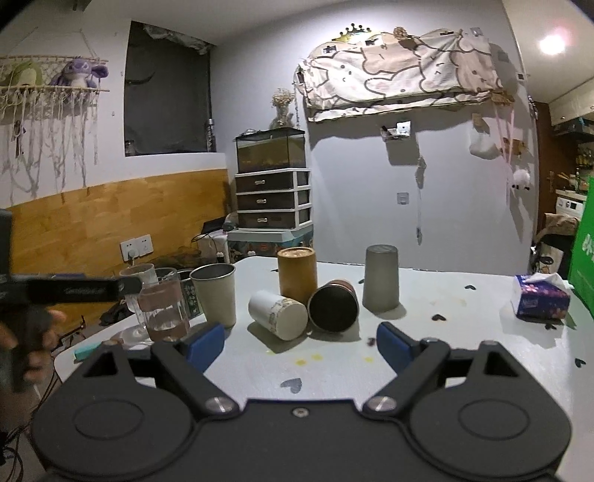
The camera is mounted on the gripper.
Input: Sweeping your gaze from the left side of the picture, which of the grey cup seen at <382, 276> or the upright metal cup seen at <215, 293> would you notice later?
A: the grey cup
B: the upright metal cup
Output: A
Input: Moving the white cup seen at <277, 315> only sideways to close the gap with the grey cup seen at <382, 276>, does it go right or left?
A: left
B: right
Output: B
